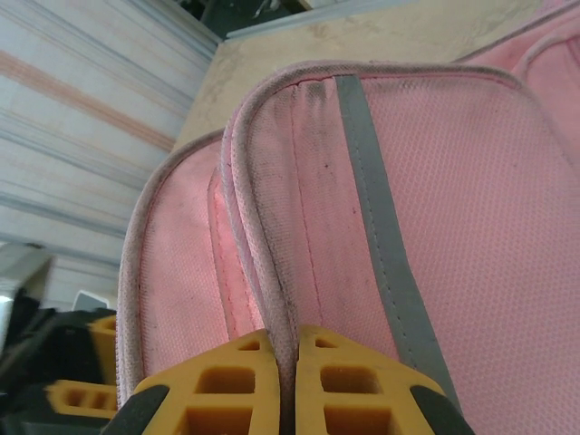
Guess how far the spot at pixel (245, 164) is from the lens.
Approx. 3.7 in.
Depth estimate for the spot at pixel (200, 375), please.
Approx. 2.6 in.
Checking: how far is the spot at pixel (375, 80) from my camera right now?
Approx. 5.6 in.
